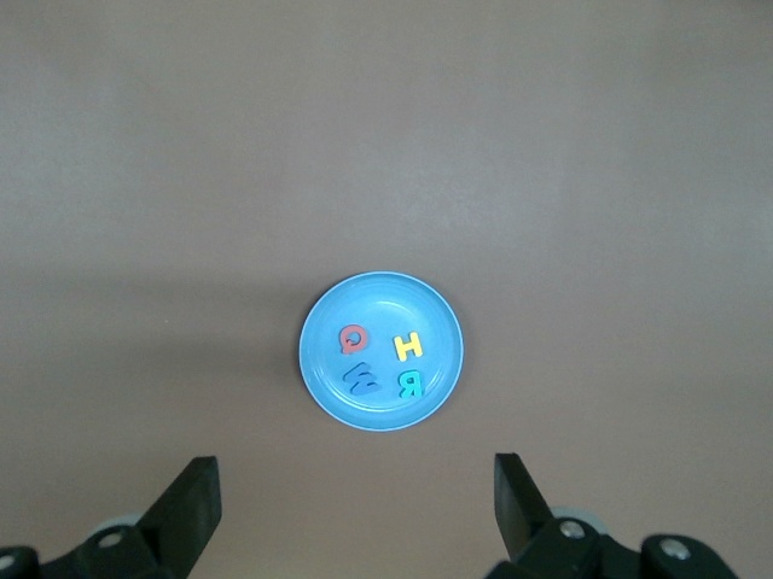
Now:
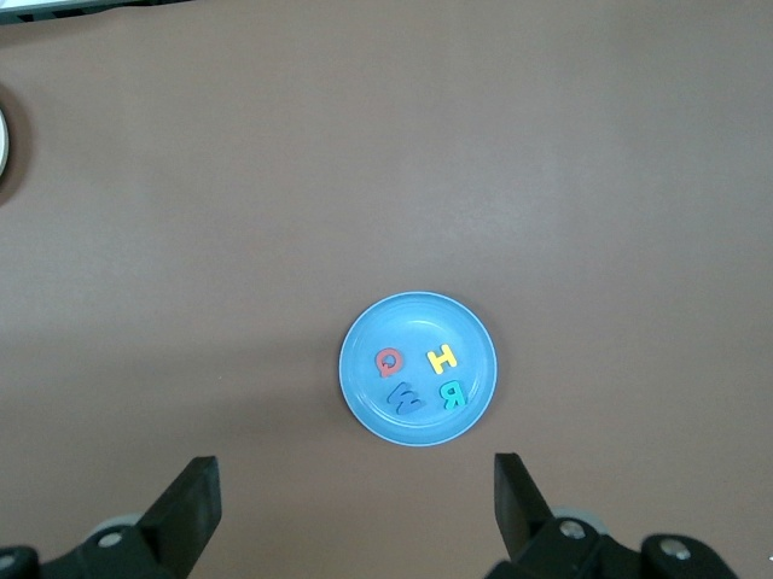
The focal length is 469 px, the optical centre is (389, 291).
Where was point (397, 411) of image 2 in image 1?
[352, 391]
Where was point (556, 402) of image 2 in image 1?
[509, 408]
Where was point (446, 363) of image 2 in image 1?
[411, 351]
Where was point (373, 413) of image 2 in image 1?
[326, 388]
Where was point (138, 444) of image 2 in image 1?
[57, 376]
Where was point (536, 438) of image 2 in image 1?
[482, 440]
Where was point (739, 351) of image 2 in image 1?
[684, 391]
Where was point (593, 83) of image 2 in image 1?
[617, 102]
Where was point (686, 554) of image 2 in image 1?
on the gripper
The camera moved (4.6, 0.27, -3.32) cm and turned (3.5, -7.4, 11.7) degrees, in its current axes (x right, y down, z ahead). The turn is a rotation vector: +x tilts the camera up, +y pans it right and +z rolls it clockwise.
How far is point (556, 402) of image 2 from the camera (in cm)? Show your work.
Same point in image 1: (509, 408)
Lens distortion: small
With the camera's turn undone = (509, 408) rotated by (-3.5, 7.4, -11.7) degrees = (604, 410)
Disparity in x = 604 - 556 = 48 px
Pixels from centre = 604 - 389 = 215 px
Depth = (focal length * move right - pixels from centre * move ahead) / disparity = (469 * 4.6 - 215 * (-3.32)) / 48 = (2157.4 - (-713.8)) / 48 = 2871.2 / 48 = 59.8 cm
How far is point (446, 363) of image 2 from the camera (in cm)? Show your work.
Same point in image 1: (411, 351)
Lens distortion: small
With the camera's turn undone = (411, 351) rotated by (-3.5, 7.4, -11.7) degrees = (488, 369)
Disparity in x = 488 - 446 = 42 px
Pixels from centre = 488 - 389 = 99 px
Depth = (focal length * move right - pixels from centre * move ahead) / disparity = (469 * 4.6 - 99 * (-3.32)) / 42 = (2157.4 - (-328.68)) / 42 = 2486.08 / 42 = 59.2 cm
